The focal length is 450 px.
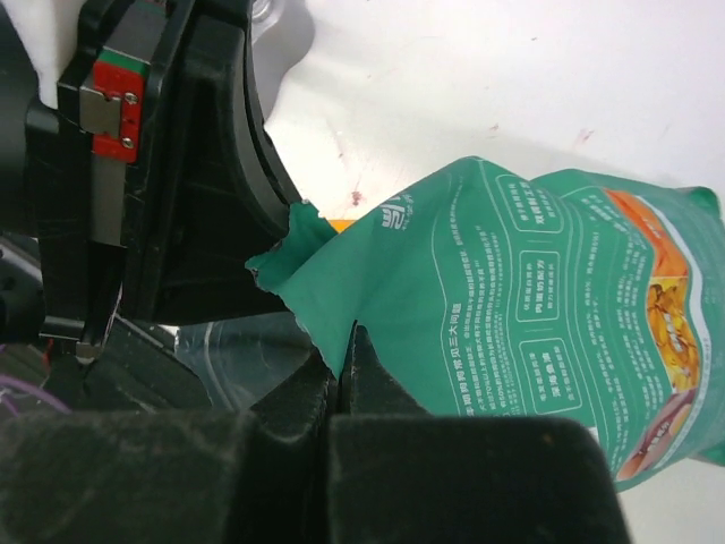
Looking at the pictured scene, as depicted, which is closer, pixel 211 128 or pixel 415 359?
pixel 211 128

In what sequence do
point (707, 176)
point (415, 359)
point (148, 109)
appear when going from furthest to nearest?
point (707, 176) → point (415, 359) → point (148, 109)

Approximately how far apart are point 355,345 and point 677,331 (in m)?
0.197

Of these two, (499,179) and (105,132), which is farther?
(499,179)

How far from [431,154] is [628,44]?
207mm

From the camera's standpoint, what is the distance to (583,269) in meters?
0.208

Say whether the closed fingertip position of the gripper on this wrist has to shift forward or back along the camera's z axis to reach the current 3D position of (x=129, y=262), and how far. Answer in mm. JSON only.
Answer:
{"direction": "back", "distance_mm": 25}

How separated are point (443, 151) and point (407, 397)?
0.394 meters

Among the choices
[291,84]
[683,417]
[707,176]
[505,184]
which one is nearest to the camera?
[505,184]

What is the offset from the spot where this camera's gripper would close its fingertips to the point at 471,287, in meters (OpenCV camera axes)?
(0.049, -0.014, 0.030)

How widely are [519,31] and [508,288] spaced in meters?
0.363

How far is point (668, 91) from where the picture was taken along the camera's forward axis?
402 mm

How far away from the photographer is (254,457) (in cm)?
4.0

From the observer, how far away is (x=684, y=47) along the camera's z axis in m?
0.401

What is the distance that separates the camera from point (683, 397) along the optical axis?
0.225m

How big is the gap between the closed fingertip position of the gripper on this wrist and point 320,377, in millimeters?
51

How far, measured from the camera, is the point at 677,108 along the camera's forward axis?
1.311ft

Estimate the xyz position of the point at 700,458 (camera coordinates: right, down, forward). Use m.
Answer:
(0.284, 0.156, 0.373)

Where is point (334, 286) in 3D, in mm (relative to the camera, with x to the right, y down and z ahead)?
(-9, 4, 135)

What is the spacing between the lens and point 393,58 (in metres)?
0.464

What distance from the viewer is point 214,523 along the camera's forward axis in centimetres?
3.1

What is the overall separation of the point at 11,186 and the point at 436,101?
0.412 metres

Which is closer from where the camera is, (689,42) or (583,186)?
(583,186)

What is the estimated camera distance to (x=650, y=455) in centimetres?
22.9

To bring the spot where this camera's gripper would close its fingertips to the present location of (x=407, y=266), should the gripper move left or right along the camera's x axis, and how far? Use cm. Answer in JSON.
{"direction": "right", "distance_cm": 2.2}

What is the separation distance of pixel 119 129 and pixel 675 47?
493 mm

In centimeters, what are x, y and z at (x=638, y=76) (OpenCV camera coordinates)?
(25.4, -18.4, 40.9)
